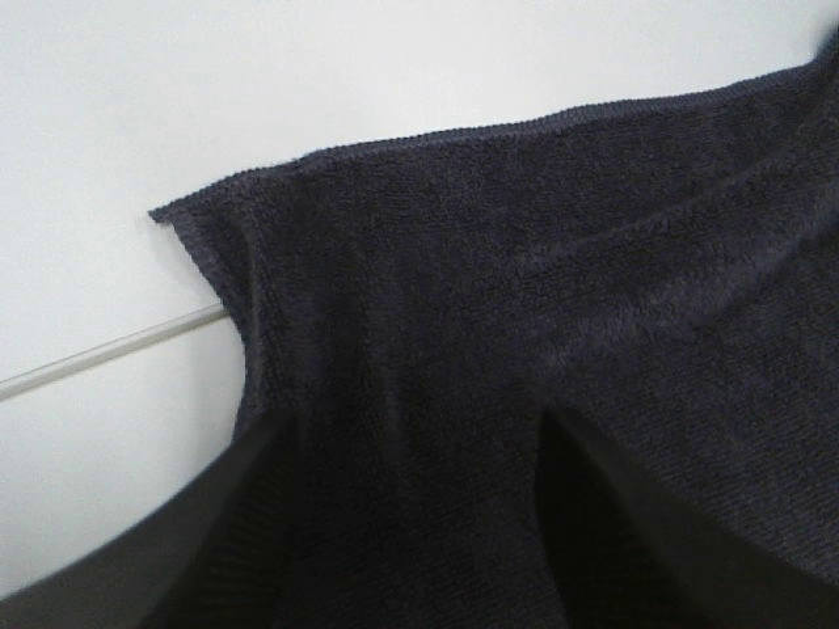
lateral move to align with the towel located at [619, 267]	right by 60 millimeters
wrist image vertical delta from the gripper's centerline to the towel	up by 11 millimeters
